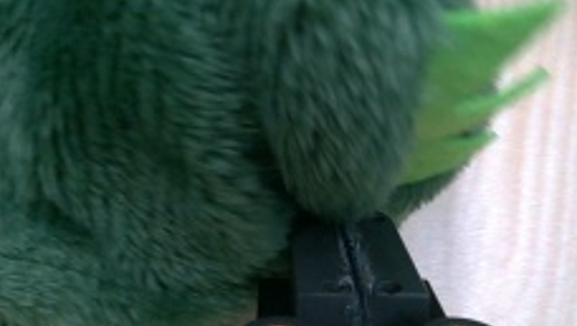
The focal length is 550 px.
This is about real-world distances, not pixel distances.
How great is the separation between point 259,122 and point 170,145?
0.02m

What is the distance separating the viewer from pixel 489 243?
0.460 feet

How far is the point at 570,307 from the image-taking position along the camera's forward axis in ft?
0.44

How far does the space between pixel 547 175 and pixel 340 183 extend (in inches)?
3.78

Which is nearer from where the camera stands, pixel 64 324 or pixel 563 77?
pixel 64 324

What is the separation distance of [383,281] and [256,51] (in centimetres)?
4.2

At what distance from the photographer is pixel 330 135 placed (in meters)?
0.08

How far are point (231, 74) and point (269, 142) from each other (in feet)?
0.04

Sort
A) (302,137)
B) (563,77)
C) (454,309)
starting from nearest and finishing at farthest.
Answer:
(302,137), (454,309), (563,77)

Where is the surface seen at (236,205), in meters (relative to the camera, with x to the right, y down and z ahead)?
(-0.009, 0.007, 0.094)

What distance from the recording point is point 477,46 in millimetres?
82

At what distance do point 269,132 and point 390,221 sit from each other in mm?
26

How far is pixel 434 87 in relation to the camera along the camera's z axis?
0.08m

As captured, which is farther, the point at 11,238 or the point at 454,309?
the point at 454,309

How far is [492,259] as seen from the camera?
0.14m

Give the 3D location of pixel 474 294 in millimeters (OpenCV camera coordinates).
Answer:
(46, 32, 133)

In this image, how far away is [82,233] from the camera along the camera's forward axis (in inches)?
3.41

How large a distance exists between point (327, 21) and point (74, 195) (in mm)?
45

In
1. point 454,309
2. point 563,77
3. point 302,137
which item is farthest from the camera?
point 563,77

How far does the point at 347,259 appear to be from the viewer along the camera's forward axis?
0.08 metres

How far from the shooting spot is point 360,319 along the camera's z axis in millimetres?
75

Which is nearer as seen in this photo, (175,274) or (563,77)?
(175,274)

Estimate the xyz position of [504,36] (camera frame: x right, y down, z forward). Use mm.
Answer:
(32, -19, 83)
